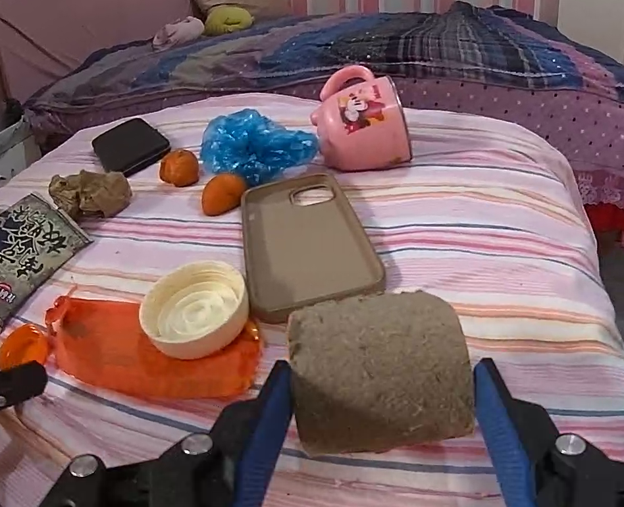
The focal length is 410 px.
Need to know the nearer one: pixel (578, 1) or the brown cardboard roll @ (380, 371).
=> The brown cardboard roll @ (380, 371) is closer to the camera.
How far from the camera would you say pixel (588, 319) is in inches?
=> The camera is 6.9 inches from pixel (588, 319).
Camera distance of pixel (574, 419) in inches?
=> About 5.2 inches from the camera.
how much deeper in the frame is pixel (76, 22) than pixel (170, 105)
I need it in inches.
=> Around 17.2 inches deeper.
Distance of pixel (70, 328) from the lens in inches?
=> That's 8.1 inches.
